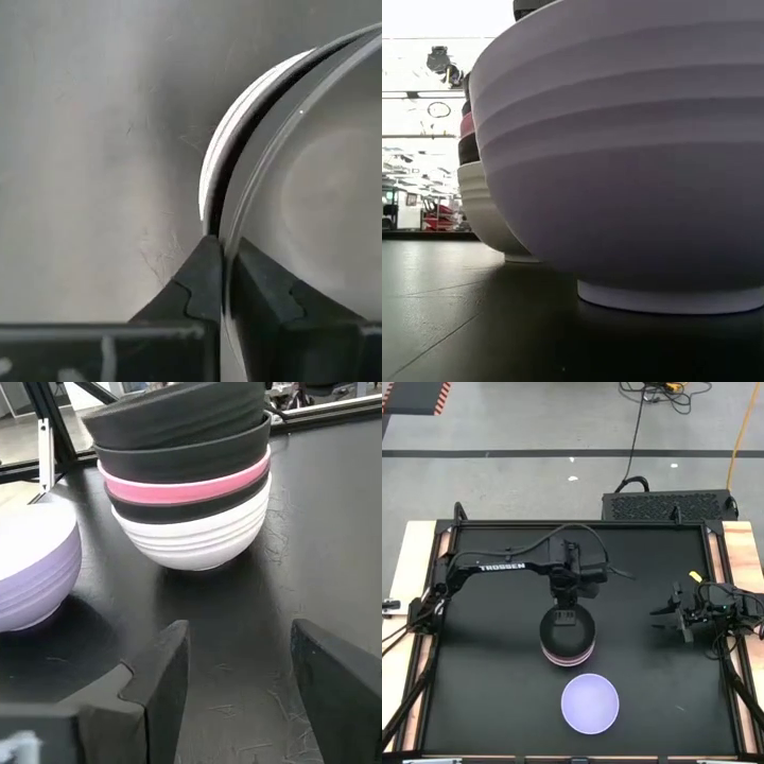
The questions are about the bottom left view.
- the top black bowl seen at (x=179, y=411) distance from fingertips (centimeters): 17.0
